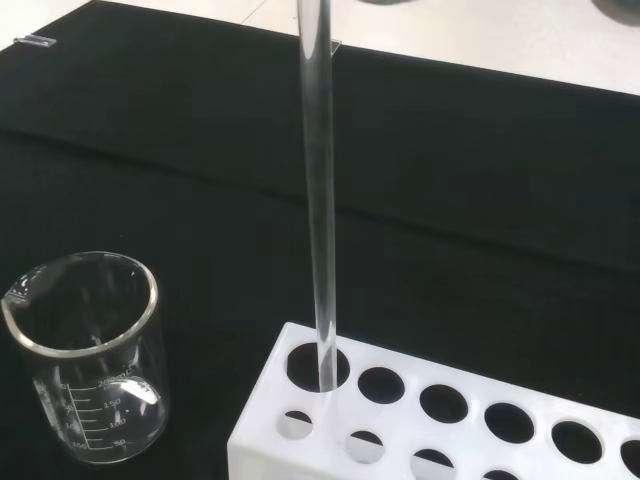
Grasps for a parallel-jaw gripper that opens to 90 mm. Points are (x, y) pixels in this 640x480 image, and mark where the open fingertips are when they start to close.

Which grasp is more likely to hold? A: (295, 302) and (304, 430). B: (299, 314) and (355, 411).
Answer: B

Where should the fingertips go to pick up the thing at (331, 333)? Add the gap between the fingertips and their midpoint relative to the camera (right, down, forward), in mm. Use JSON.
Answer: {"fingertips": [[291, 359], [357, 358]], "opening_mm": 31, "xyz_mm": [1, 54, 280]}

